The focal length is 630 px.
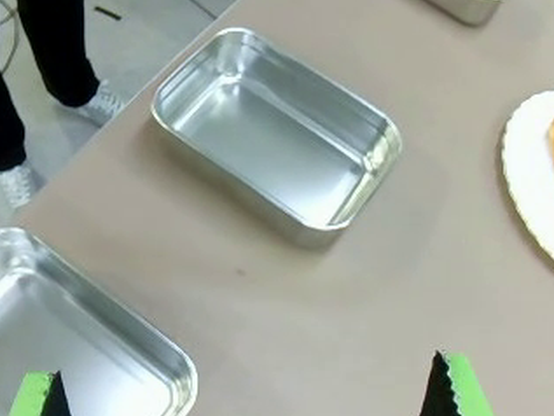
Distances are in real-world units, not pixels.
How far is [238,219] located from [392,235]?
131 mm

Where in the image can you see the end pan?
[48, 359]

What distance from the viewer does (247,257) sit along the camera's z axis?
0.500 metres

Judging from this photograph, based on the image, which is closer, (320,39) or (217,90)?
(217,90)

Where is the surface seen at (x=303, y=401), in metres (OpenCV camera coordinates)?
(0.021, 0.143, 0.456)

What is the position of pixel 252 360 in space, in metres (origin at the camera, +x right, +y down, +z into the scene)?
(-0.017, 0.114, 0.463)

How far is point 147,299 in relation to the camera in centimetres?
46.8

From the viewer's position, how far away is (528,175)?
57.4 centimetres

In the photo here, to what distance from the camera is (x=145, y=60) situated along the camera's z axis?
66.72 inches

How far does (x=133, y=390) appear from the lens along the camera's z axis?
1.415 feet

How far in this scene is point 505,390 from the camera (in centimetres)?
48.8

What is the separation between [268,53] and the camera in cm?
53.3

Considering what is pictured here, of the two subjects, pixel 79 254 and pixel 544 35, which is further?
pixel 544 35

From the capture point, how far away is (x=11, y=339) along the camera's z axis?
0.428m

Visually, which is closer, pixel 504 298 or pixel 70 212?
pixel 70 212

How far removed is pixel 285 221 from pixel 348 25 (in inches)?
10.25

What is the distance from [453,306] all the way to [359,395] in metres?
0.114

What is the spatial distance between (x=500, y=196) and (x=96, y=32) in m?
1.430
